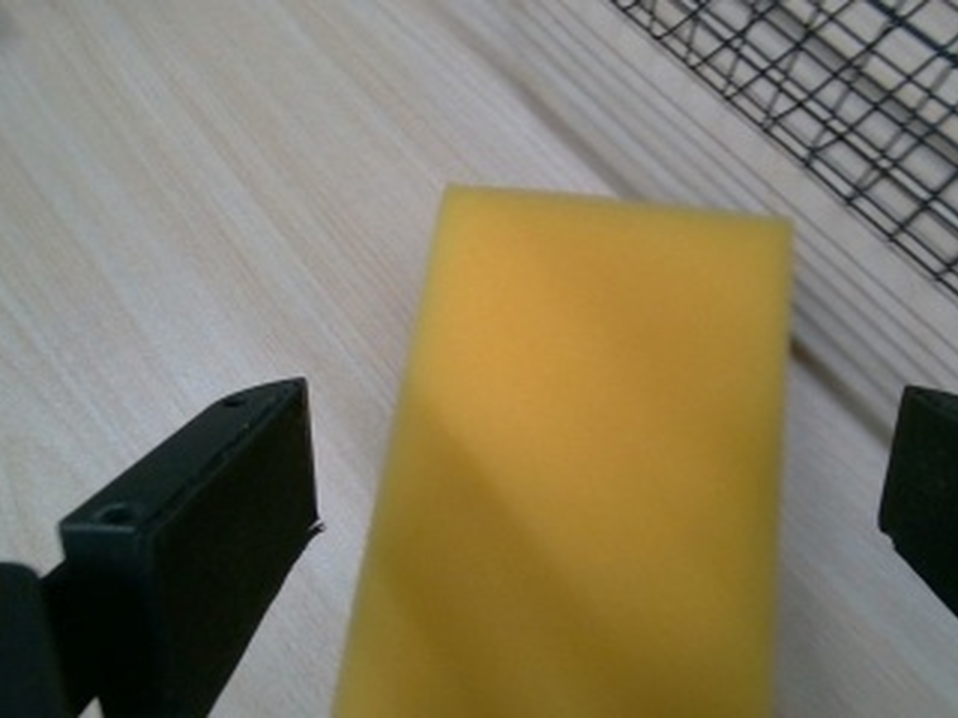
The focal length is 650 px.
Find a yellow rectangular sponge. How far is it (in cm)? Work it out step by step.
Location: (567, 590)
Edges: (389, 451), (775, 469)
Span in the image = sqrt((775 - 389)^2 + (469 - 451)^2) = 386 px
True span: about 6.8 cm
Distance from the camera = focal length * true span / span in the image = 650 * 6.8 / 386 = 11.5 cm
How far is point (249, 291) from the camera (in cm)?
16.3
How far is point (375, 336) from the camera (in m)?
0.16
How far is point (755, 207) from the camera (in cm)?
15.8
